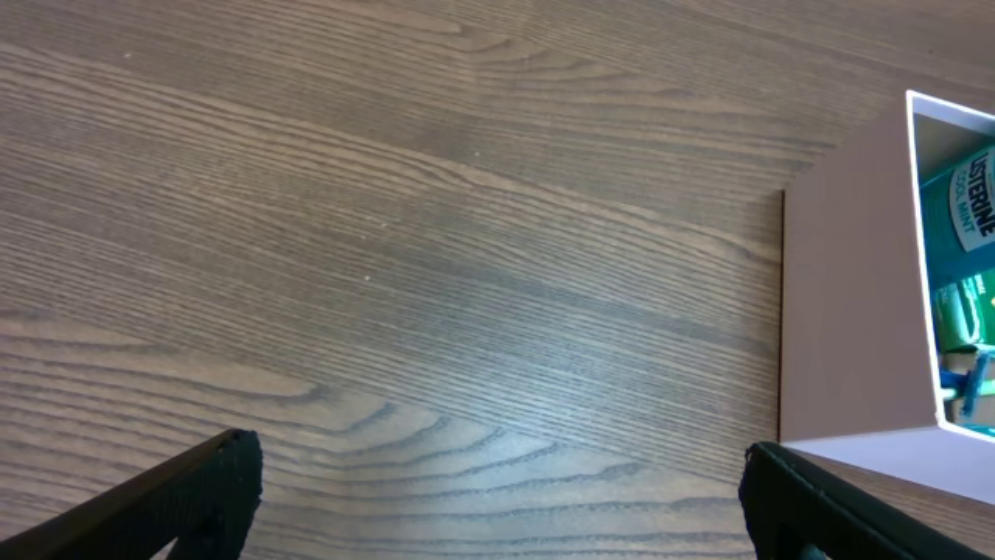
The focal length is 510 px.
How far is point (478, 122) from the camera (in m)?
0.35
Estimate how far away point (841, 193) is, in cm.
29.4
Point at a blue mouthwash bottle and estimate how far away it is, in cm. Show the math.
Pixel: (958, 196)
Edges: (957, 164), (957, 280)
Size in the image = 280 − 164 = 116 px
True size ≈ 6.8 cm
Distance from the camera = focal length × true size / size in the image = 510 × 6.8 / 116 = 29.9 cm
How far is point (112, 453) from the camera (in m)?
0.24
